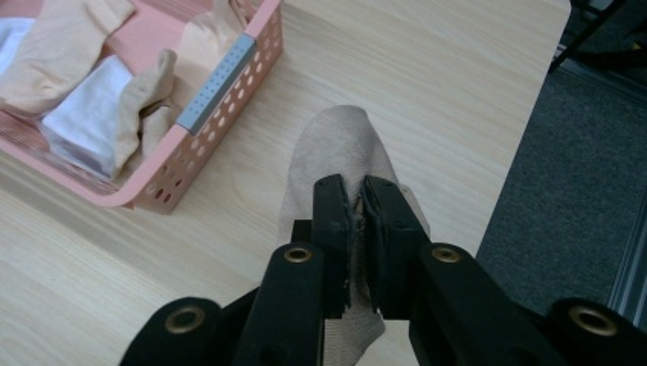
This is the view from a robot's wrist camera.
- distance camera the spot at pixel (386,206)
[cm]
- It's about 8.9 cm away.
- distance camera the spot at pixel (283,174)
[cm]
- It's about 28.7 cm away.
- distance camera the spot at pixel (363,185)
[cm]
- It's about 11.7 cm away.
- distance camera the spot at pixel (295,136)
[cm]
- It's about 29.7 cm away.
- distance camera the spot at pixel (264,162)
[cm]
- It's about 29.0 cm away.
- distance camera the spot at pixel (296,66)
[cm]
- It's about 31.7 cm away.
